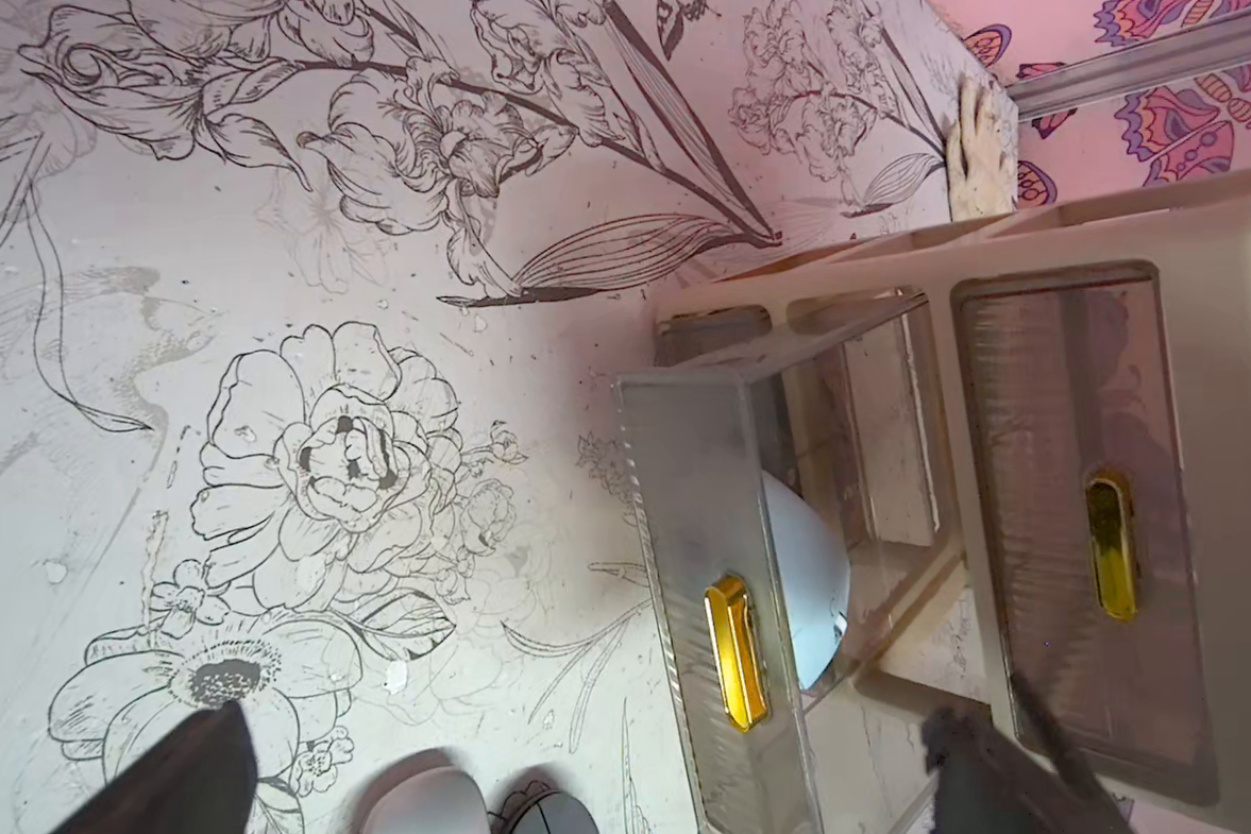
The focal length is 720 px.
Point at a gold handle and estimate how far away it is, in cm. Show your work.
Pixel: (727, 603)
Edge pixels: (722, 578), (752, 727)
Span in the image = √((752 - 722)² + (727 - 578)²) = 152 px
True span ≈ 5.4 cm
Depth = focal length · true span / span in the image = 720 · 5.4 / 152 = 25.6 cm
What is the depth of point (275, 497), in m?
0.266
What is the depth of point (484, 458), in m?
0.327
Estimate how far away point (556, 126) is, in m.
0.366
